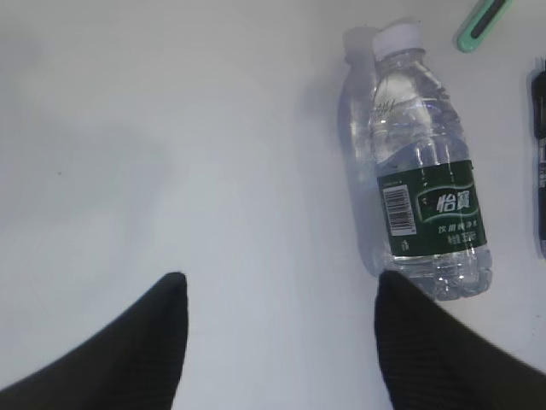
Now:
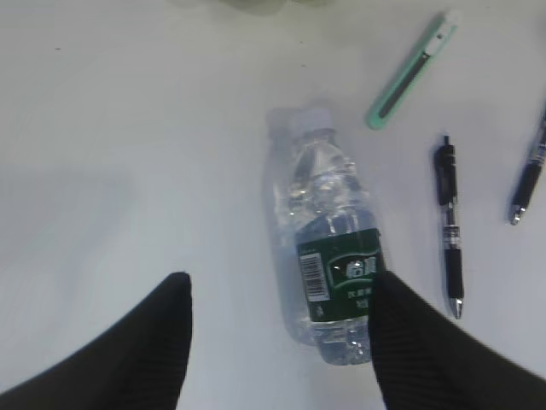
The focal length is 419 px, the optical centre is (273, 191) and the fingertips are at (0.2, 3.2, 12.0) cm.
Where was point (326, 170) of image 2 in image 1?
[413, 97]
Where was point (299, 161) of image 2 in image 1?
[382, 87]
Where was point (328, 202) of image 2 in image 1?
[416, 131]
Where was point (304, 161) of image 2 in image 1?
[388, 87]
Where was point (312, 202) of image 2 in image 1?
[396, 132]
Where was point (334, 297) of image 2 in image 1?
[423, 232]
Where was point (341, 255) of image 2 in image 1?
[431, 188]
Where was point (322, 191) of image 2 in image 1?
[409, 120]
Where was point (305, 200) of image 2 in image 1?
[388, 130]
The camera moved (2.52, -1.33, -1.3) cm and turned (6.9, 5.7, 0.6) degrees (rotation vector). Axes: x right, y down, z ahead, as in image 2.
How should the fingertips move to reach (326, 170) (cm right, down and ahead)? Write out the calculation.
Same point in image 1: (413, 97)
Lens distortion: small
Corrected for the turn = (413, 97) rotated by (-6.9, -5.7, -0.6) degrees = (365, 150)
Shift in x = 365 − 326 = 39 px
Pixels from centre = 365 − 273 = 92 px
Depth = (focal length × move right − pixels from centre × move ahead) ÷ shift = (419 × 2.52 − 92 × (-1.3)) ÷ 39 = (1055.88 − (-119.6)) ÷ 39 = 1175.48 ÷ 39 = 30.1 cm
Right of the camera = (x − centre x) × depth ÷ focal length = (326 − 273) × 30.1 ÷ 419 = 3.8 cm
Down from the camera = (y − centre y) × depth ÷ focal length = (170 − 191) × 30.1 ÷ 419 = -1.5 cm
From the fingertips = (right, down, depth) − fingertips = (3.8, -1.5, 30.1) − (0.2, 3.2, 12.0) = (3.6, -4.7, 18.1) cm
Between the fingers? no
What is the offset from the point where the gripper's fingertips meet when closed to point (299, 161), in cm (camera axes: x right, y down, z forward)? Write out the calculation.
Same point in image 1: (382, 87)
Lens distortion: small
Corrected for the turn = (382, 87) rotated by (-6.9, -5.7, -0.6) degrees = (336, 140)
Shift in x = 336 − 299 = 37 px
Pixels from centre = 336 − 273 = 63 px
Depth = (focal length × move right − pixels from centre × move ahead) ÷ shift = (419 × 2.52 − 63 × (-1.3)) ÷ 37 = (1055.88 − (-81.9)) ÷ 37 = 1137.78 ÷ 37 = 30.8 cm
Right of the camera = (x − centre x) × depth ÷ focal length = (299 − 273) × 30.8 ÷ 419 = 1.9 cm
Down from the camera = (y − centre y) × depth ÷ focal length = (161 − 191) × 30.8 ÷ 419 = -2.2 cm
From the fingertips = (right, down, depth) − fingertips = (1.9, -2.2, 30.8) − (0.2, 3.2, 12.0) = (1.7, -5.4, 18.8) cm
Between the fingers? no
